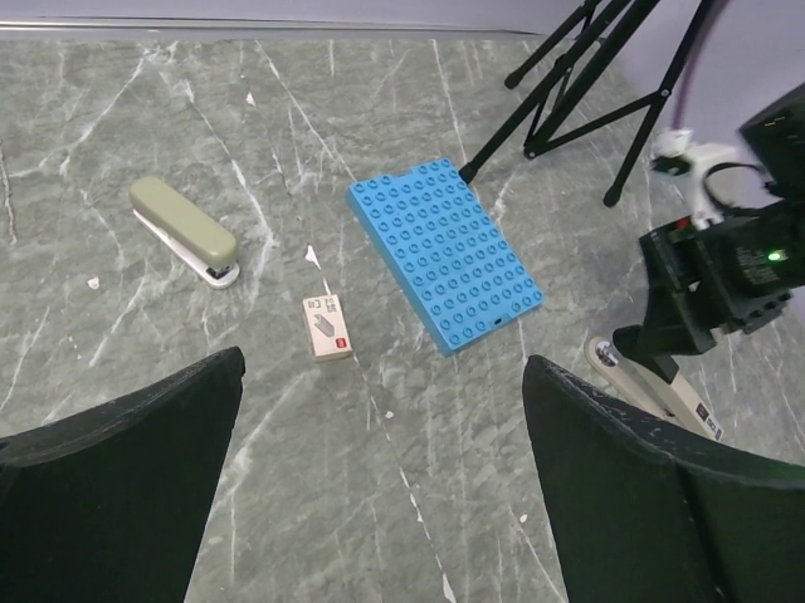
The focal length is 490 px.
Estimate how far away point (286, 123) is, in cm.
51.6
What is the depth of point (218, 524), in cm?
34.0
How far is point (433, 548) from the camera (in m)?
0.378
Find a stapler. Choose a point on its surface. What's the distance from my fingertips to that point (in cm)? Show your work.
Where the fingertips would meet: at (381, 363), depth: about 14.9 cm
Stapler: at (203, 244), depth: about 37.5 cm
Forward = object depth - fingertip depth = 37.5 - 14.9 = 22.6 cm
Right of the fingertips: about -14.5 cm
Down from the fingertips: about -6.4 cm
Straight-line distance = sqrt(forward^2 + right^2 + down^2) = sqrt(22.6^2 + (-14.5)^2 + (-6.4)^2) = 27.6 cm
